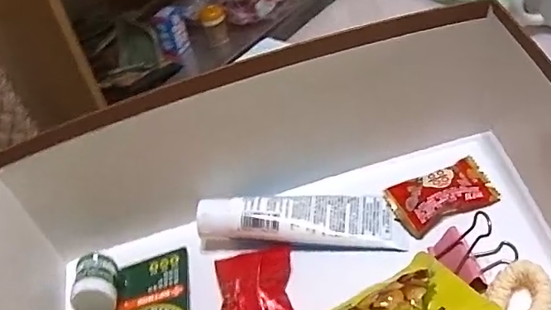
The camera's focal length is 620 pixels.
Which object has less sideways clearance from the picture's left border, the white tube or the pink clip?
Answer:
the white tube
Nudge the white tube a little leftward in the picture: are the pink clip and the white tube then closer together or further apart?
Answer:
further apart
